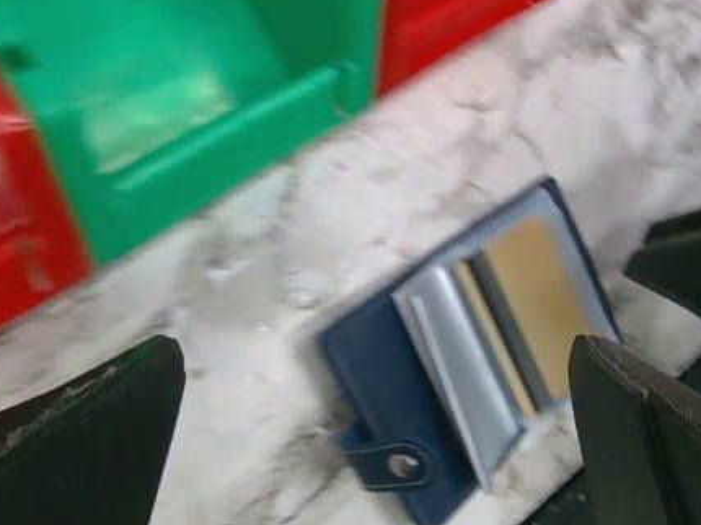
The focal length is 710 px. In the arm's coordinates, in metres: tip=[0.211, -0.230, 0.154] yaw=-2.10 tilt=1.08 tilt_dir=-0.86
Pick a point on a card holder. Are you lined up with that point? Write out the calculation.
Card holder: pixel (403, 449)
Spot straight below the gripper: (196, 350)
Offset right in the picture ~ 0.078 m
Offset up in the picture ~ -0.040 m
Picture right, in the arm's axes = (cos(yaw), sin(yaw)) = (cos(-2.10), sin(-2.10)) = (-0.505, -0.863)
Picture up, in the arm's axes = (-sin(yaw), cos(yaw)) = (0.863, -0.505)
Move = offset right * picture right + offset up * picture up = 0.078 * (-0.505, -0.863) + (-0.040) * (0.863, -0.505) = (-0.074, -0.047) m
Goal = tip + move = (0.211, -0.230) + (-0.074, -0.047) = (0.137, -0.277) m
Length of the move = sqrt((-0.074)**2 + (-0.047)**2) = 0.088 m
Lined up (within 0.02 m)? 0.088 >= 0.02, so no
